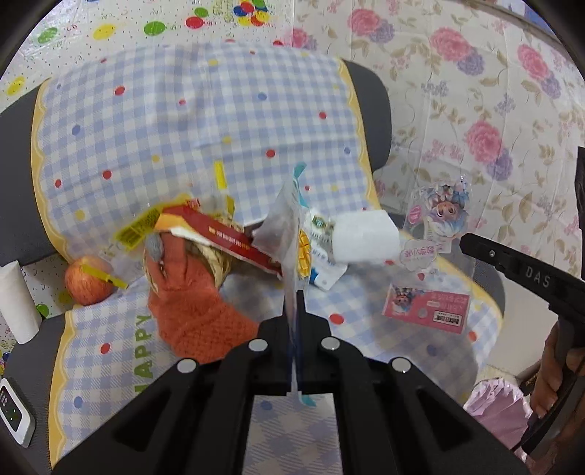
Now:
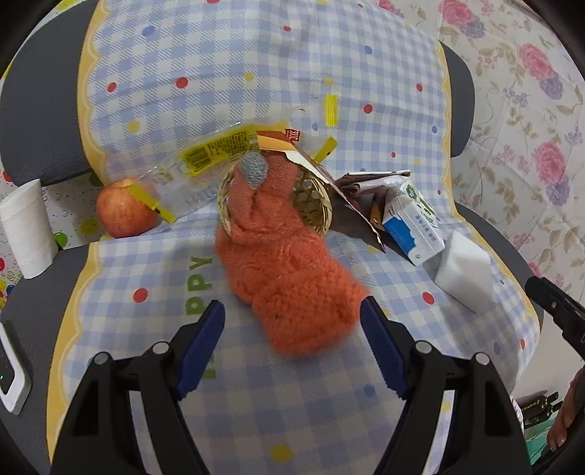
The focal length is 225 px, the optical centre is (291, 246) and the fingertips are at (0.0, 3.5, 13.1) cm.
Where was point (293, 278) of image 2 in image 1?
[195, 323]
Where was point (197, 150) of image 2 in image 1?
[126, 231]
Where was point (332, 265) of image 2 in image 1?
[222, 309]
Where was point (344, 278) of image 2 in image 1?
[232, 317]
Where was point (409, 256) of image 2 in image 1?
[316, 283]
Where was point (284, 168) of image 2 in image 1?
[174, 241]
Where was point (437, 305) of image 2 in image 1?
[347, 324]
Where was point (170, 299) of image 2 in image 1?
[125, 349]
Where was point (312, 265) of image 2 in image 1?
[208, 311]
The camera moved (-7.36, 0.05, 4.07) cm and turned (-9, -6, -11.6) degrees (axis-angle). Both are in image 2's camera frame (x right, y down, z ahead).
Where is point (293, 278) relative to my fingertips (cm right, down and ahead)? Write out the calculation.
In image 1: (195, 323)
Lens distortion: too large to triangulate
Estimated depth ≈ 14.7 cm
Right of the camera = (x − centre x) × depth ÷ focal length = (293 − 291) × 14.7 ÷ 225 = 0.1 cm
Down from the camera = (y − centre y) × depth ÷ focal length = (278 − 246) × 14.7 ÷ 225 = 2.1 cm
From the fingertips = (right, down, depth) − fingertips = (0.1, 2.1, 14.7) − (0.0, 3.5, 13.1) = (0.1, -1.4, 1.6) cm
Is that point where the fingertips would close? no
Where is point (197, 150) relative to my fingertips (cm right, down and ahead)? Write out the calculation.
In image 1: (126, 231)
Lens distortion: too large to triangulate
Estimated depth ≈ 18.2 cm
Right of the camera ≈ -8.7 cm
Down from the camera ≈ -8.9 cm
From the fingertips = (right, down, depth) − fingertips = (-8.7, -8.9, 18.2) − (0.0, 3.5, 13.1) = (-8.7, -12.4, 5.1) cm
Is that point where the fingertips would close? no
